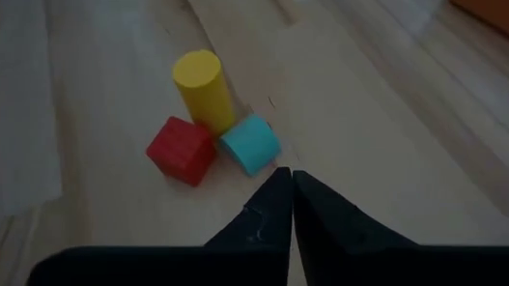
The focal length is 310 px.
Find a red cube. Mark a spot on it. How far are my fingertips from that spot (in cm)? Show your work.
Where the fingertips would meet: pixel (295, 182), depth ≈ 10.9 cm
Red cube: pixel (181, 151), depth ≈ 19.2 cm
Forward = object depth - fingertip depth = 19.2 - 10.9 = 8.3 cm
Right of the fingertips ≈ -6.2 cm
Down from the fingertips ≈ -0.5 cm
Straight-line distance = sqrt(forward^2 + right^2 + down^2) = sqrt(8.3^2 + (-6.2)^2 + (-0.5)^2) = 10.4 cm
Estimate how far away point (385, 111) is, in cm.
23.7
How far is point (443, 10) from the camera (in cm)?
29.4
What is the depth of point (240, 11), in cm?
30.8
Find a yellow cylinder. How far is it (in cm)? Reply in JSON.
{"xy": [198, 72], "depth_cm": 18.5}
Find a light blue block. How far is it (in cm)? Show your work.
Pixel: (249, 141)
Edges: (236, 125), (268, 163)
Apparent size = sqrt((268 - 236)^2 + (163 - 125)^2) = 50 px
True size ≈ 3.3 cm
Depth = focal length * true size / apparent size = 310 * 3.3 / 50 = 20.5 cm
